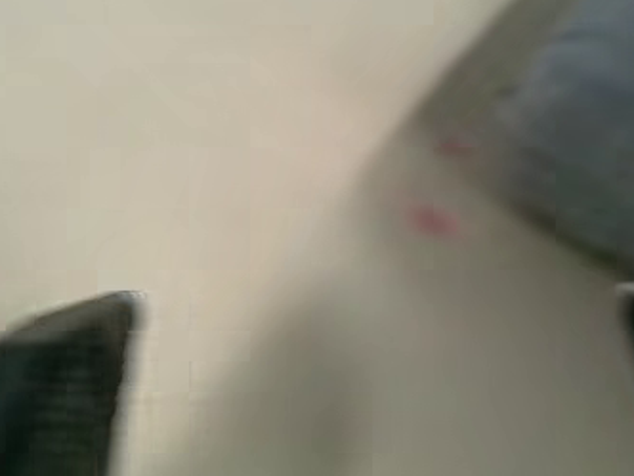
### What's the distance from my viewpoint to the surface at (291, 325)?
168 millimeters.

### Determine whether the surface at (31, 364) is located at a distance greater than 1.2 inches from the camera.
Yes.

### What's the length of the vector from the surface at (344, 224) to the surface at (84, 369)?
113 millimeters.

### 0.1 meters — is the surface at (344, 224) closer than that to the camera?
No.

